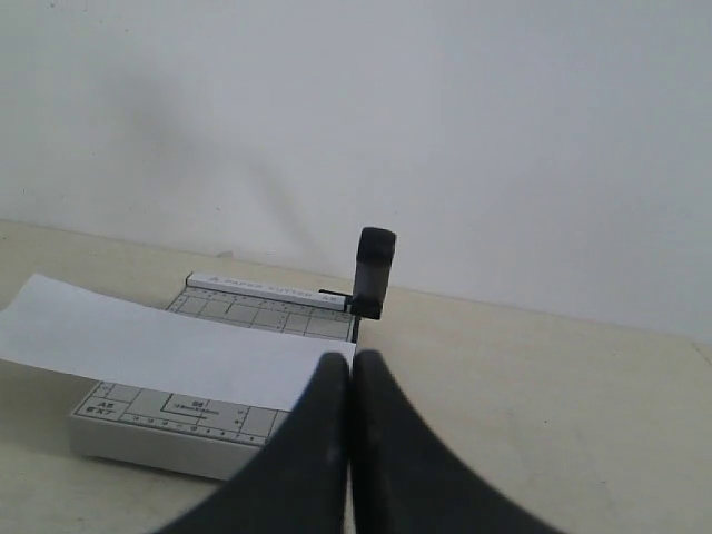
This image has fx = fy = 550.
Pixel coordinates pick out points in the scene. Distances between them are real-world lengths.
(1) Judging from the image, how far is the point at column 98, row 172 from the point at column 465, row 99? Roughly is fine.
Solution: 455 mm.
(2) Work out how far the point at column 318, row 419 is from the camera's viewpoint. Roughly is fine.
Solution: 87 mm.
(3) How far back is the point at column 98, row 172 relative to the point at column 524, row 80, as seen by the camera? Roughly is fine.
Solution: 106 mm.
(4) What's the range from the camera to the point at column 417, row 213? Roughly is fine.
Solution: 658 mm.
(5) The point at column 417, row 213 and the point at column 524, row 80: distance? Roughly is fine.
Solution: 186 mm.
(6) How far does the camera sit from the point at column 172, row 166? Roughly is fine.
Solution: 674 mm.
